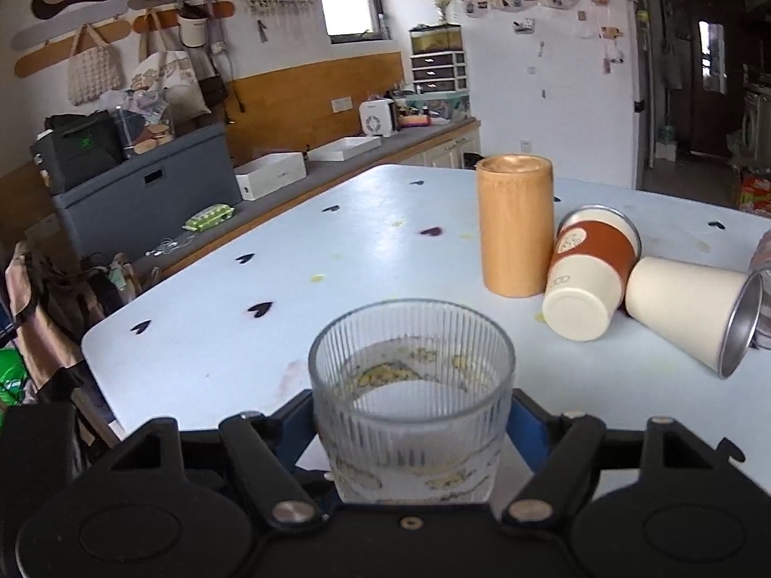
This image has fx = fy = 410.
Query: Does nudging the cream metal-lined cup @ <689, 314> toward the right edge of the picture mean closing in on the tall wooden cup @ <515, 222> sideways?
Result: no
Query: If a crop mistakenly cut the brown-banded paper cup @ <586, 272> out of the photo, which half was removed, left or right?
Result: right
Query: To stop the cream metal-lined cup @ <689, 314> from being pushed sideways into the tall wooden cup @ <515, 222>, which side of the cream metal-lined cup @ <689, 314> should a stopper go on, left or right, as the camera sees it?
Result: left
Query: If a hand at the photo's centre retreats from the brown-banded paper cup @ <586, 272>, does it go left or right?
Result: left
